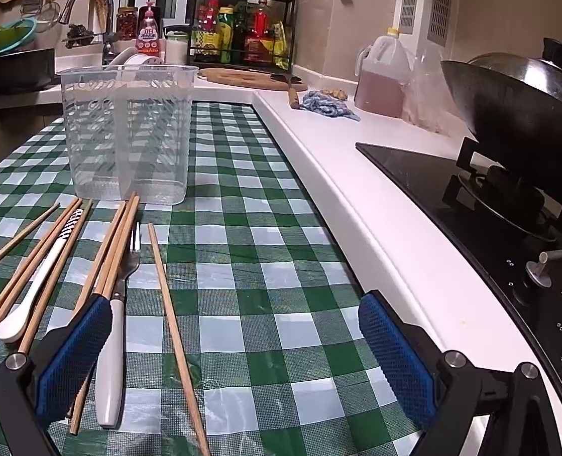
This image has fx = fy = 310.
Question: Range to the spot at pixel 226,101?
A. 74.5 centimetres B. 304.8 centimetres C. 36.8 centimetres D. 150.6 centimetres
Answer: A

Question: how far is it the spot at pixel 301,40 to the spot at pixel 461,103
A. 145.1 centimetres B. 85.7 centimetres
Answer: B

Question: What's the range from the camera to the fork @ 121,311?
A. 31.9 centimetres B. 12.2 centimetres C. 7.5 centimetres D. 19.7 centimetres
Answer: D

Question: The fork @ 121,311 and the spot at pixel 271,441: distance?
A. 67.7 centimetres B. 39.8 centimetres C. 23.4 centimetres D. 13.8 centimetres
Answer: D

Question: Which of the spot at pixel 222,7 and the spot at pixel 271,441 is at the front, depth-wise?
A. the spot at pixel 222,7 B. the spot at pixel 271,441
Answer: B

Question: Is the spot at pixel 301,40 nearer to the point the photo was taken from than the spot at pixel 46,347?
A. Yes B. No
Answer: B

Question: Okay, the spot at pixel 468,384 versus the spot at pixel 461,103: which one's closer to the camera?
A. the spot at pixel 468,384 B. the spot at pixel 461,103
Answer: A

